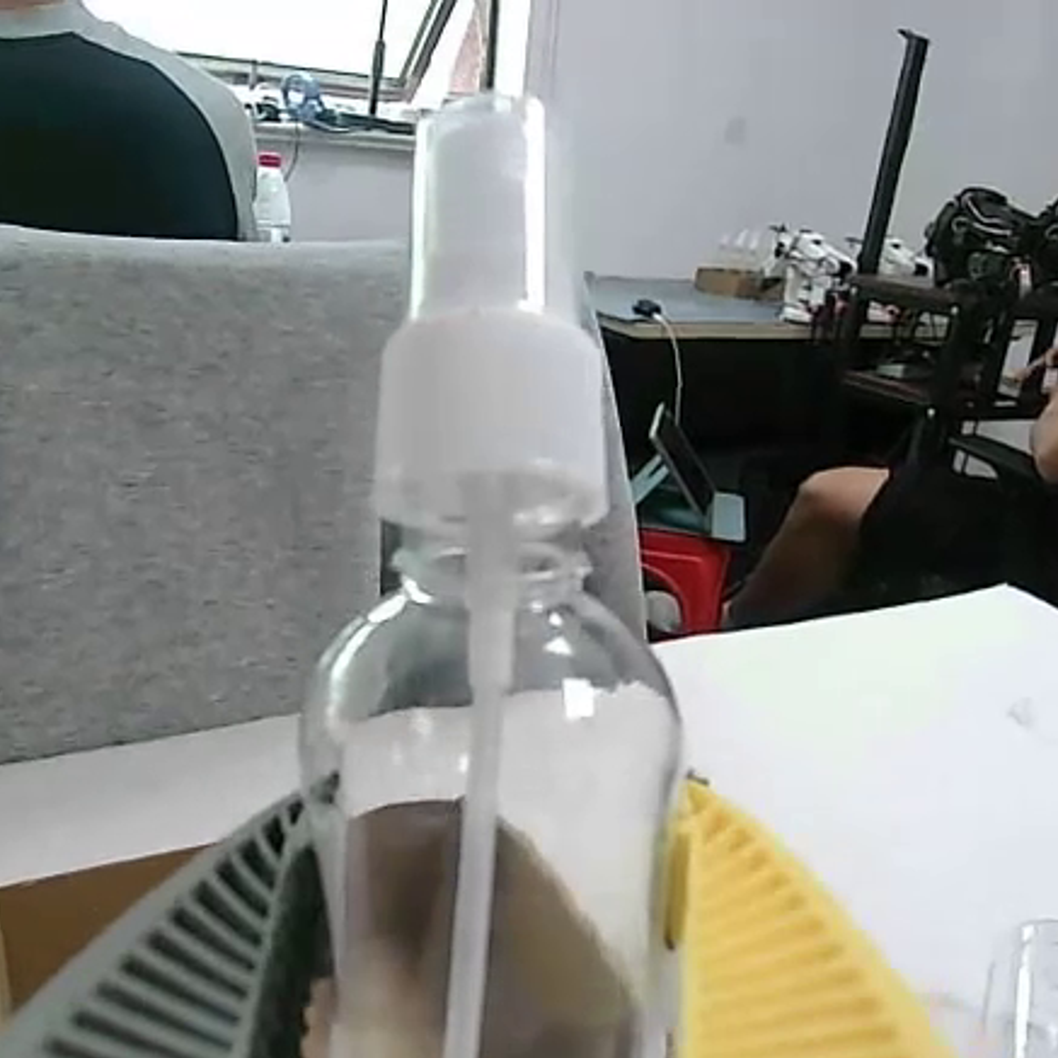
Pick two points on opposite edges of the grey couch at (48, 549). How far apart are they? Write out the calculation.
Physical size: about 21.8 cm
Endpoints: (48, 233), (48, 754)
Size in the image = 754 - 233 = 521 px
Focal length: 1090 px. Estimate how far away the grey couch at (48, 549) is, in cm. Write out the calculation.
Distance from the camera = focal length * physical size / size in the image = 1090 * 21.8 / 521 = 45.6 cm
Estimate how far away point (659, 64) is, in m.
2.381
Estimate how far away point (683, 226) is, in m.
2.533
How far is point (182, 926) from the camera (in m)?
0.099
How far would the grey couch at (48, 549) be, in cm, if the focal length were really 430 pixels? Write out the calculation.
Distance from the camera = focal length * physical size / size in the image = 430 * 21.8 / 521 = 18.0 cm
